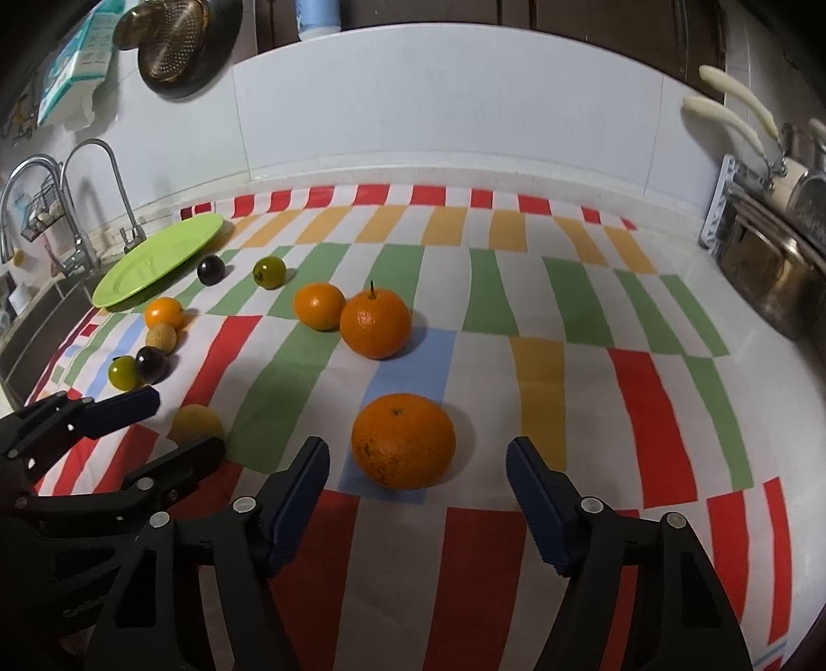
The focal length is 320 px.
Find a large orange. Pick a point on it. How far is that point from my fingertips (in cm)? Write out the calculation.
Where the fingertips would meet: pixel (420, 442), depth ≈ 12.9 cm
Large orange: pixel (404, 440), depth ≈ 11.1 cm
Ahead = object depth - fingertip depth = 11.1 - 12.9 = -1.8 cm
Right of the fingertips ≈ -0.6 cm
Down from the fingertips ≈ -0.6 cm
Straight-line distance = √(ahead² + right² + down²) = √((-1.8)² + (-0.6)² + (-0.6)²) = 2.0 cm
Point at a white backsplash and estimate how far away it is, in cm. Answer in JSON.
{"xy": [439, 114], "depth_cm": 31.1}
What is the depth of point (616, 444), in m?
0.137
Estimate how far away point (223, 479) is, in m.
0.128
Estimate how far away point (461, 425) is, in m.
0.151
